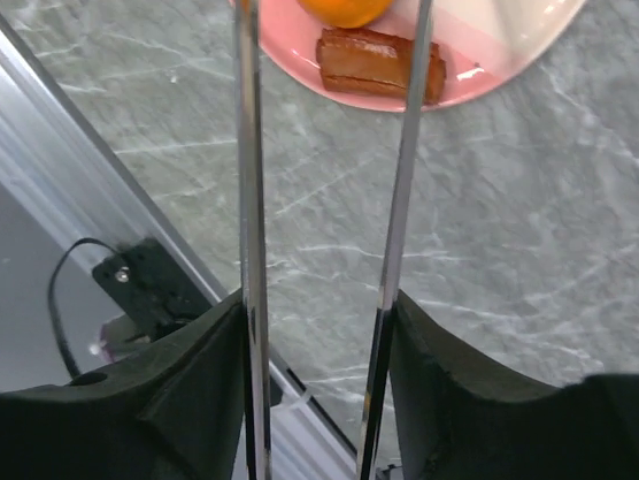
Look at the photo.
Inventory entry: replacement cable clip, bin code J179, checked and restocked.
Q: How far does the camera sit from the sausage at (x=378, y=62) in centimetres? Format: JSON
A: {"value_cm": 25.1}
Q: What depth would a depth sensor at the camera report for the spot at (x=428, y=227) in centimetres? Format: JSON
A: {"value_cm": 32.4}
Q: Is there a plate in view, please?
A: Yes, there is.
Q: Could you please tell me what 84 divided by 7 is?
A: 84 divided by 7 is 12.
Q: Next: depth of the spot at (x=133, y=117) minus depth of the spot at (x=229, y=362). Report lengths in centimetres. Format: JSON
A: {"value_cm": 19.9}
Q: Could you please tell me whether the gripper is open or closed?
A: The gripper is open.
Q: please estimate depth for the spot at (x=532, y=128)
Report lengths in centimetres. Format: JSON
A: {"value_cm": 27.8}
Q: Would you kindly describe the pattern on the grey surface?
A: Pale, marble-like veins
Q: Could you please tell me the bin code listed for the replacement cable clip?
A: J179
